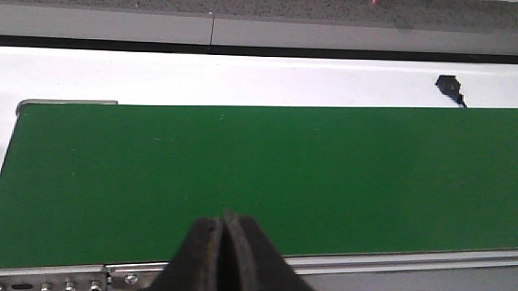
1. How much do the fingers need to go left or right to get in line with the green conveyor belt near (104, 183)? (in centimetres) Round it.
left by 8cm
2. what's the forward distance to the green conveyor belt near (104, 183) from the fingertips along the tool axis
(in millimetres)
~200mm
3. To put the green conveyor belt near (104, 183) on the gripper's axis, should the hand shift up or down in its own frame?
down
